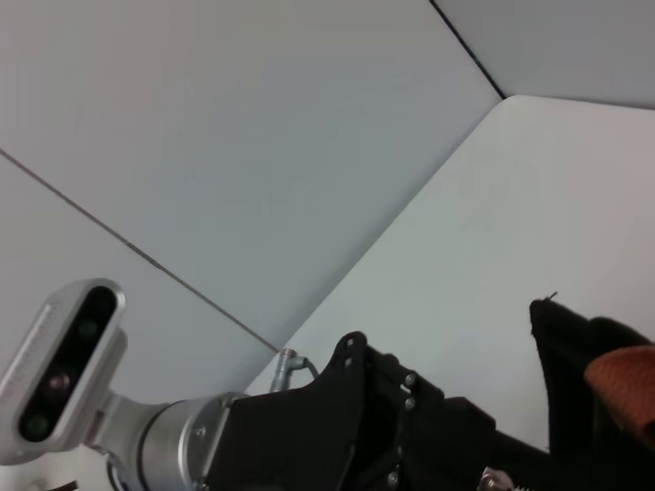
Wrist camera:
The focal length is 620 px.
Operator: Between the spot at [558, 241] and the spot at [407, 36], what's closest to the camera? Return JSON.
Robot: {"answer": "spot at [558, 241]"}
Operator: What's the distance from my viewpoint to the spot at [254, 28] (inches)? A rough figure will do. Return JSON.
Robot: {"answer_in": 25}
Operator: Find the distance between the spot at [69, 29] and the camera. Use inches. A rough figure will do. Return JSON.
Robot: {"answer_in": 22}
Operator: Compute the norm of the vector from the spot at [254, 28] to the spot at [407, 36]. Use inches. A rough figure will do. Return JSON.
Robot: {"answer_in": 7}
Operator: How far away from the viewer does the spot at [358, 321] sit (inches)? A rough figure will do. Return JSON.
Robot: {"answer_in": 26}
